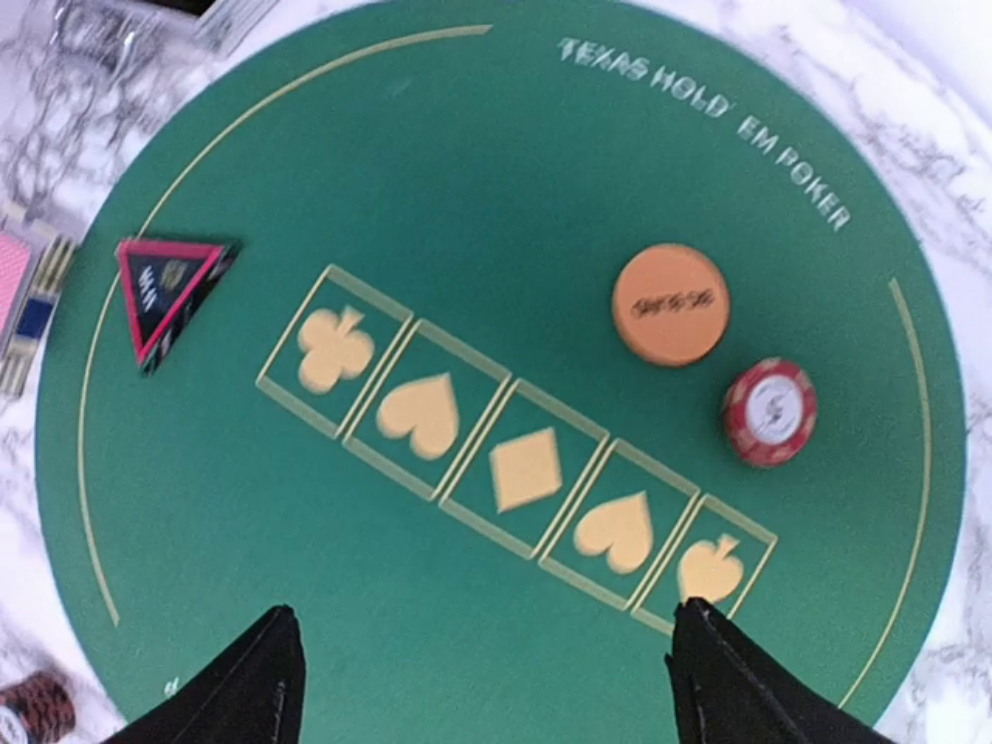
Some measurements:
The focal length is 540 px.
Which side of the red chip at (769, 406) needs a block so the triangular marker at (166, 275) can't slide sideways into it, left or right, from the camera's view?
left
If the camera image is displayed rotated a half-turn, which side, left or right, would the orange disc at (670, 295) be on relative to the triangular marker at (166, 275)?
left
